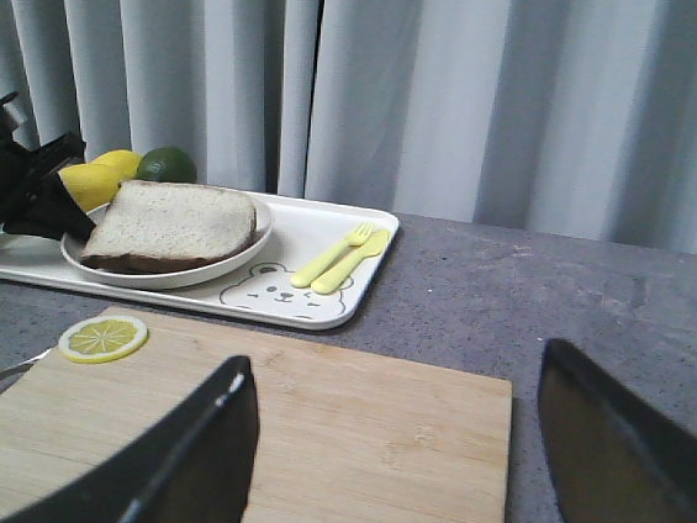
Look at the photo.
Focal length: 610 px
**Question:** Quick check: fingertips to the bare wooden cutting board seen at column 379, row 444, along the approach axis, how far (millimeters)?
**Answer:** 205

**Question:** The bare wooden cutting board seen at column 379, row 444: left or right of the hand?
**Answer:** left

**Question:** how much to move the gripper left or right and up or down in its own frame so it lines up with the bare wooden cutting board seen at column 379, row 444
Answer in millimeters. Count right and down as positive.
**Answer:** [-12, 185]

